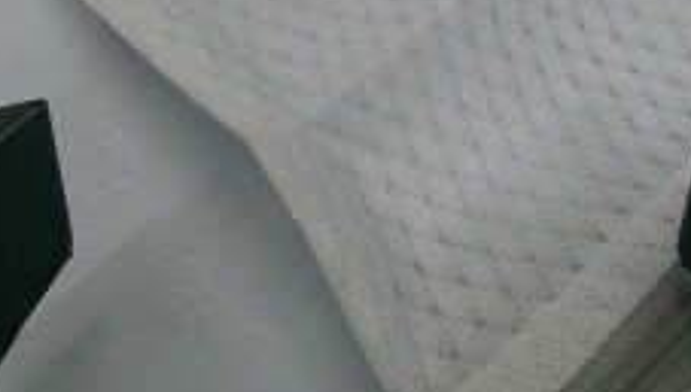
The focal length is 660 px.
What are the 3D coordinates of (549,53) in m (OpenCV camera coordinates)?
(0.040, -0.029, 0.130)

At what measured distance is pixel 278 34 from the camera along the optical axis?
0.430 ft

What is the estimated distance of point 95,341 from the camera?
111 millimetres

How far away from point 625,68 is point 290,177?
6.9 centimetres

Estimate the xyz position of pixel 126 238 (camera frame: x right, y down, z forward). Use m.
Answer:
(-0.039, 0.007, 0.117)

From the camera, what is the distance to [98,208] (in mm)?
119

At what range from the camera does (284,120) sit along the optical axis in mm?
123

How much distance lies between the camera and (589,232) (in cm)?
11.8

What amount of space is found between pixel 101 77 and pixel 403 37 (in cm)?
6.0

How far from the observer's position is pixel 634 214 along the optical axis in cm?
12.0

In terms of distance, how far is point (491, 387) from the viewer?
0.11 m

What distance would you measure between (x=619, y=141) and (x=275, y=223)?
6.6 centimetres

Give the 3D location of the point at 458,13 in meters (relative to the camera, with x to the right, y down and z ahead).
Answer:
(0.023, -0.037, 0.131)

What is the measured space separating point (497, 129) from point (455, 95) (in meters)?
0.01

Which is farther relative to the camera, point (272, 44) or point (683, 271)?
point (272, 44)

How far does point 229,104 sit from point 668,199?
82 mm

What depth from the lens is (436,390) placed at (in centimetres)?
10.8

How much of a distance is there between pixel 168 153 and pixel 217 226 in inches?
0.68

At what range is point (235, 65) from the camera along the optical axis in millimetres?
128

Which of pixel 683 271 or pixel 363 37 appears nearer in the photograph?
pixel 683 271
